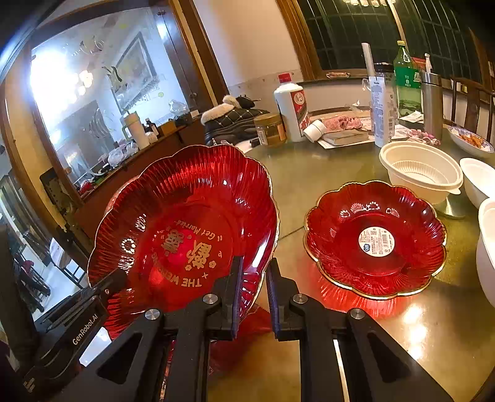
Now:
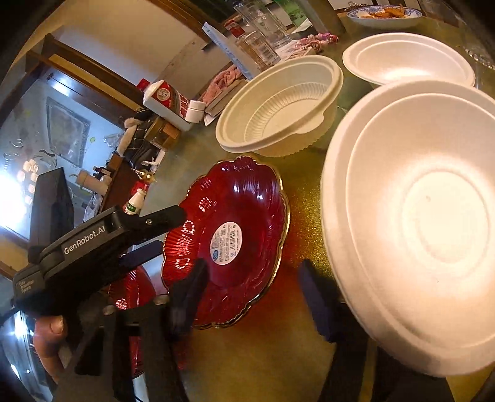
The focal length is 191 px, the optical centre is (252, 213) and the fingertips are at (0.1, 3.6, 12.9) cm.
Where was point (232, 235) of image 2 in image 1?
[384, 237]
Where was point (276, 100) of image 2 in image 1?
[408, 165]
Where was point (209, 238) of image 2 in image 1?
[358, 232]
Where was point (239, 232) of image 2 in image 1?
[391, 237]
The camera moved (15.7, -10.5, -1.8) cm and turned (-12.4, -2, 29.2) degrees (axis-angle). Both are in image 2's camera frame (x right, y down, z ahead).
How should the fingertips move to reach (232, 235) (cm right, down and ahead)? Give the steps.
Match in image 1: (384, 237)
Lens distortion: too large to triangulate
Depth ~ 18.0 cm
Right of the camera = (x - centre x) * depth / focal length = (232 - 252) * 18.0 / 191 = -1.9 cm
Down from the camera = (y - centre y) * depth / focal length = (235 - 213) * 18.0 / 191 = 2.1 cm
Offset = (right, down, depth) - fingertips = (-1.9, 2.1, 18.0) - (0.1, 3.6, 12.9) = (-2.0, -1.5, 5.1) cm
Would the fingertips close on that exact spot? no
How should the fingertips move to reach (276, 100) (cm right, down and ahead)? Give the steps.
Match in image 1: (408, 165)
Lens distortion: too large to triangulate
Depth ~ 21.0 cm
Right of the camera ~ 3.0 cm
Down from the camera ~ -14.4 cm
Offset = (right, down, depth) - fingertips = (3.0, -14.4, 21.0) - (0.1, 3.6, 12.9) = (2.9, -18.0, 8.1) cm
Would the fingertips close on that exact spot? no
